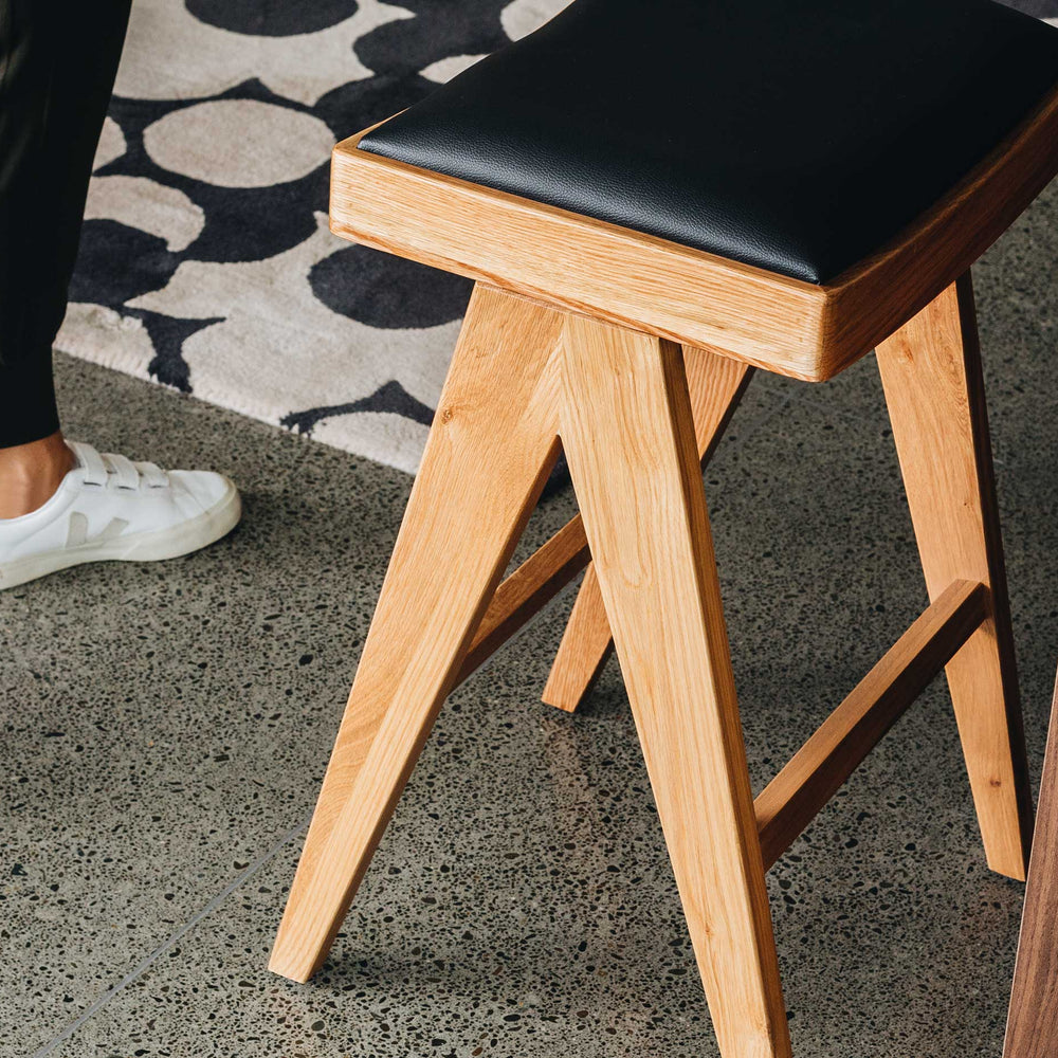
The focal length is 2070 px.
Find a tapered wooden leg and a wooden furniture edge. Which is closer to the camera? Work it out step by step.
Tapered wooden leg: pixel (429, 599), depth ~ 160.7 cm
Wooden furniture edge: pixel (577, 261), depth ~ 142.0 cm
Comparison: 142.0 < 160.7
Answer: wooden furniture edge
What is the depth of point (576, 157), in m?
1.430
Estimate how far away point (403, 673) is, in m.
1.643
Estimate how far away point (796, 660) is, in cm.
217.4
